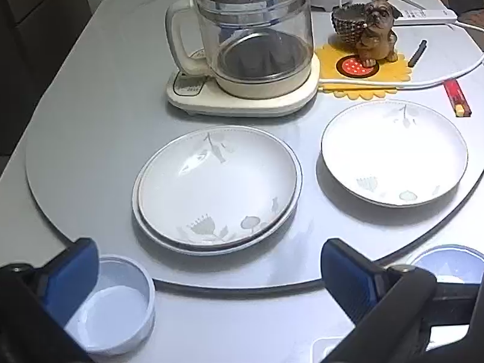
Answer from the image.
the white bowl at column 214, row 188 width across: 19 cm
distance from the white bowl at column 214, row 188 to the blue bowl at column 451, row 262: 29 cm
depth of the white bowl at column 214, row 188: 54 cm
